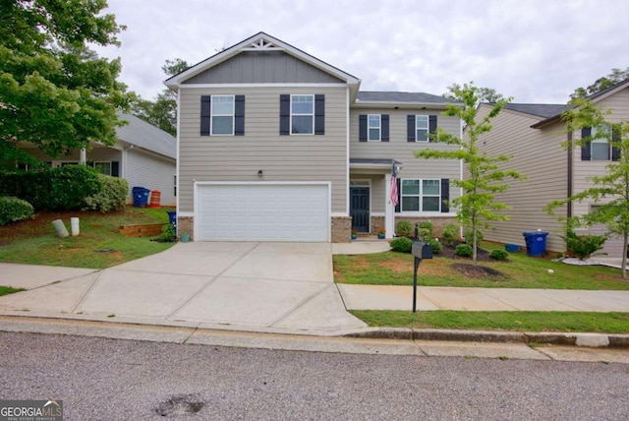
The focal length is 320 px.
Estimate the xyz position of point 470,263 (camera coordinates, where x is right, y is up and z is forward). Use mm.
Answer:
(4324, -1459, 8859)

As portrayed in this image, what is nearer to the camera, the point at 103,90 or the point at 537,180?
the point at 103,90

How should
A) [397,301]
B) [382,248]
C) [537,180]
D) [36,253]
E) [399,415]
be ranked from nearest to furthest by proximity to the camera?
[399,415] < [397,301] < [36,253] < [382,248] < [537,180]

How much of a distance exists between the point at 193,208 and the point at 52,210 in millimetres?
5662

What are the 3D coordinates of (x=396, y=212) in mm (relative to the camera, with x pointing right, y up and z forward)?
(3640, -109, 14156)

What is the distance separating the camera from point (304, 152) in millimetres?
11805

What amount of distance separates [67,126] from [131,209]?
8.06 metres

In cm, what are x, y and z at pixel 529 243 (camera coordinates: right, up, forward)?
(858, -132, 1276)

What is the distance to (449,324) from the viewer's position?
4.43 m

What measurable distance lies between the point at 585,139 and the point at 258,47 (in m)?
11.0

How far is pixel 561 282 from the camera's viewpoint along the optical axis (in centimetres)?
758

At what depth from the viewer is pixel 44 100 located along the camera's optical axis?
6941mm

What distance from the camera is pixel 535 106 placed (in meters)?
16.1

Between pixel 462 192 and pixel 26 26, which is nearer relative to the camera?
pixel 26 26

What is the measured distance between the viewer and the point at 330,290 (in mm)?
6125

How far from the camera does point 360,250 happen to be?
1033 centimetres

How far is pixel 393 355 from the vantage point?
12.2 ft

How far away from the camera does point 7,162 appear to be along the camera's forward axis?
11055mm

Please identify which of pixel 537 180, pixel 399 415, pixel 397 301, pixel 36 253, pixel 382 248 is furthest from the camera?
pixel 537 180

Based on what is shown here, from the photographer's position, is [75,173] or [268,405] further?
[75,173]

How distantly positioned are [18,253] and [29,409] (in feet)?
24.8

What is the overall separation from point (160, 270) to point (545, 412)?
7.12 m

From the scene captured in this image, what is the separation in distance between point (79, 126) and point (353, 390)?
31.7 feet
